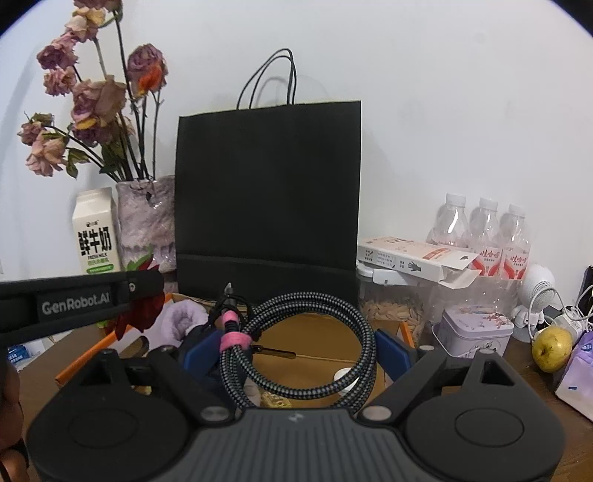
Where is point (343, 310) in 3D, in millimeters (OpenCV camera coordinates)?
(25, 24, 151)

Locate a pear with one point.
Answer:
(552, 348)

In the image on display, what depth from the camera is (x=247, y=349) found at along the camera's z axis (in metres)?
0.131

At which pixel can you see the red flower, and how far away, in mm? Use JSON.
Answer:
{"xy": [142, 308], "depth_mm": 157}

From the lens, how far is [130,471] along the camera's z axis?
0.032 metres

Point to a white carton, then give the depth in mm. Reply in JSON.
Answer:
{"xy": [415, 256], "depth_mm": 305}

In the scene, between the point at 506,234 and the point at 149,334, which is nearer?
the point at 149,334

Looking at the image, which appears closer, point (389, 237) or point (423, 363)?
point (423, 363)

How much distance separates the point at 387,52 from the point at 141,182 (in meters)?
0.430

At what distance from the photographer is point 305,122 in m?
0.290

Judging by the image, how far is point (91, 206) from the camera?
348 millimetres

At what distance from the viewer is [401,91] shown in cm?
34.5

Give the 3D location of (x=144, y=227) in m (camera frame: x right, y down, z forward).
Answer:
(-0.226, -0.061, 0.361)

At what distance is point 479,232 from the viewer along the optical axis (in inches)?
14.72

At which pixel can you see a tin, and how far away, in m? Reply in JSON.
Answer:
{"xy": [477, 330], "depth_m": 0.303}

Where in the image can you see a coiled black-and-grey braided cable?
[303, 344]

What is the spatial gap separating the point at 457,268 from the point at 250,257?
0.256m

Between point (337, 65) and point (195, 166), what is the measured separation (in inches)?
10.79

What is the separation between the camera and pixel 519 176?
34.1cm

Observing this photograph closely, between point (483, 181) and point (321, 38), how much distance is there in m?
0.356

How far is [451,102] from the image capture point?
332 millimetres
